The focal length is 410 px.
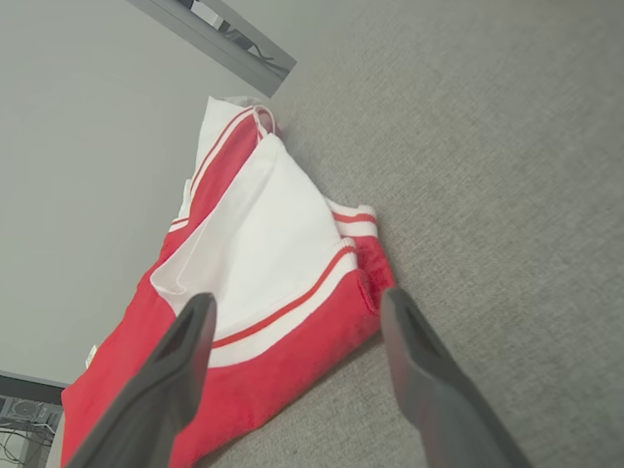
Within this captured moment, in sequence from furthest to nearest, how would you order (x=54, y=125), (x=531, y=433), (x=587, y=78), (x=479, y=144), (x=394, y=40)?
(x=54, y=125) → (x=394, y=40) → (x=479, y=144) → (x=587, y=78) → (x=531, y=433)

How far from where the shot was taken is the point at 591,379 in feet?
0.316

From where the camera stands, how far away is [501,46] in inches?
6.44

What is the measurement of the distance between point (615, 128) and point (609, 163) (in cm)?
1.1

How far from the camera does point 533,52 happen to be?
150 millimetres

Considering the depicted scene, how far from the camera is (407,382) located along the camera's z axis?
83 millimetres

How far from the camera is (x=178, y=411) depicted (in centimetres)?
7.8

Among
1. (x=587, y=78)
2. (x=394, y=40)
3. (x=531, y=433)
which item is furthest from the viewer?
(x=394, y=40)

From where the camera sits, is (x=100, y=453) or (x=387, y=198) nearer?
(x=100, y=453)

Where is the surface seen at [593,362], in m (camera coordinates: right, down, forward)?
(0.067, 0.031, 0.097)

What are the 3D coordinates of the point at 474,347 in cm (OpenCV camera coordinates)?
(4.9, 3.4, 12.2)

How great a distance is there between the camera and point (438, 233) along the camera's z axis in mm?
150

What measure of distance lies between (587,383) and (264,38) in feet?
2.048

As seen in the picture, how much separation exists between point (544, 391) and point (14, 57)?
72.0 cm

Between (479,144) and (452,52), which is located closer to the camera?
(479,144)

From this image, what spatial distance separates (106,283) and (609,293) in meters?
0.873

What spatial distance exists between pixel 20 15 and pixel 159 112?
0.209m

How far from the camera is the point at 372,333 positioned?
15.3cm

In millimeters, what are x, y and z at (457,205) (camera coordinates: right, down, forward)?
(51, -10, 149)

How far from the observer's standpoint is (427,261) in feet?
0.489

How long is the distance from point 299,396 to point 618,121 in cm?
14.5

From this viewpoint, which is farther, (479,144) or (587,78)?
(479,144)

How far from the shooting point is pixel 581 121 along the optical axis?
12.5cm
